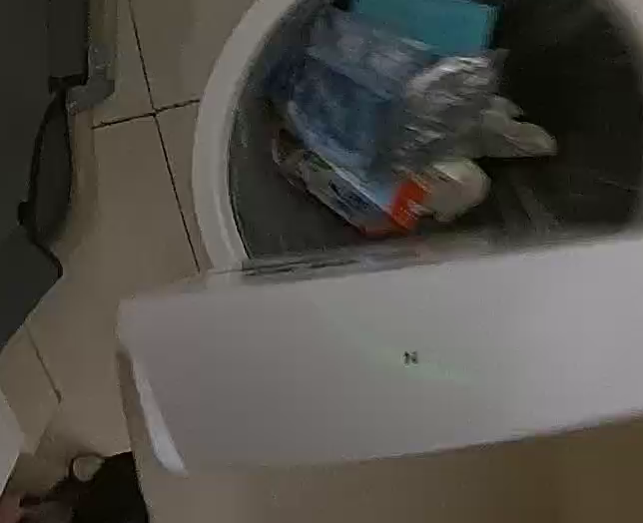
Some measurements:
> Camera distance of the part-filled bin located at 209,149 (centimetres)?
26.8cm from the camera.
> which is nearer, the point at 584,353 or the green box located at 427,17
The point at 584,353.
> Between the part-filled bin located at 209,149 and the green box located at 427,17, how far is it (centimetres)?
approx 14.1cm
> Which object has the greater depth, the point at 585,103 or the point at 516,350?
My answer is the point at 585,103.
